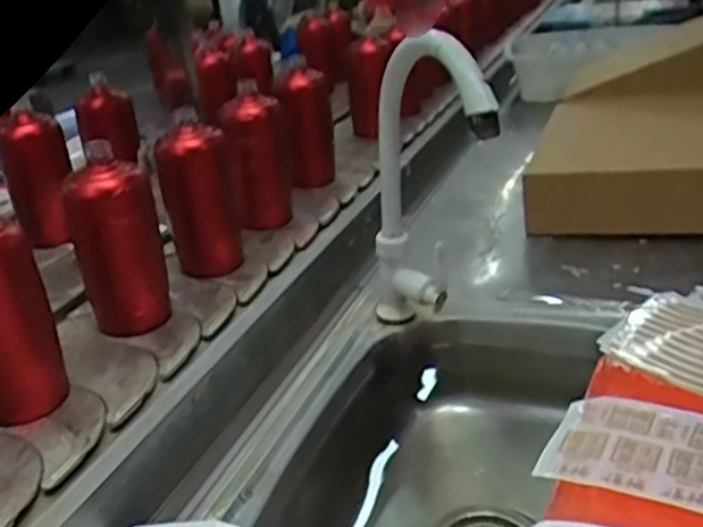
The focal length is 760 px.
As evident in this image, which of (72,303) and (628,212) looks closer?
(72,303)

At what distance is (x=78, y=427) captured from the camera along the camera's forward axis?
0.621 metres

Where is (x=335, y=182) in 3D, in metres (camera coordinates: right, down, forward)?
(-0.024, -0.125, 1.168)

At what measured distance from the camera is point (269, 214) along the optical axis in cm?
101.0

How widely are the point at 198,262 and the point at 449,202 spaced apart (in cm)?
40.3

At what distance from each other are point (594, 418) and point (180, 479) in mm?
336

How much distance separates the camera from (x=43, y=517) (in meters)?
0.527

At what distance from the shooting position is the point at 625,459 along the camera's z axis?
54.8 centimetres

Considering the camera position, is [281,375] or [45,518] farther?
[281,375]

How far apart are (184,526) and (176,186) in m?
0.425

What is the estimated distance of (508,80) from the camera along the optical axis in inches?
63.48

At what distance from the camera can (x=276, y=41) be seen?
2.252 m

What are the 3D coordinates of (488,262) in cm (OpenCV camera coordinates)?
(17.0, -0.1, 93.5)

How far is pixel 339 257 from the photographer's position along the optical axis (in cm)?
96.6

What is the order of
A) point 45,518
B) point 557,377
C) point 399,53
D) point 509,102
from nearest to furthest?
point 45,518, point 399,53, point 557,377, point 509,102

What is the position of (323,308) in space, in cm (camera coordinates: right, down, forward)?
(-3.5, 5.6, 93.9)

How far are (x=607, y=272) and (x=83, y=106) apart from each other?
76.5 cm

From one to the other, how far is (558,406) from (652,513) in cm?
26.7

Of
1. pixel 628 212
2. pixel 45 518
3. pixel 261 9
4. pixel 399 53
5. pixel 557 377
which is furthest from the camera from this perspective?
pixel 261 9

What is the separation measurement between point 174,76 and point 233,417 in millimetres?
561

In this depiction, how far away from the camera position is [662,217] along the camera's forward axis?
103.9 cm

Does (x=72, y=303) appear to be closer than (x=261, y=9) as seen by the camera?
Yes

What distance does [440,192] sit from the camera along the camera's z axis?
1116 mm
